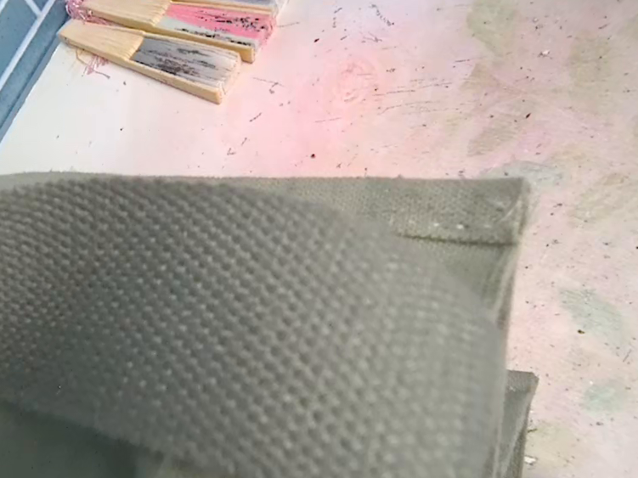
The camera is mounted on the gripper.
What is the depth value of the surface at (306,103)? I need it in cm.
~43.0cm

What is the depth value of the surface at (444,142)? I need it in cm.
~39.2cm

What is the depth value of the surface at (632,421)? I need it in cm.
~30.8cm

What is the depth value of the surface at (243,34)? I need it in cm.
~45.8cm

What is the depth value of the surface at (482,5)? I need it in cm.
~42.9cm

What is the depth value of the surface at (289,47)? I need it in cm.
~45.5cm

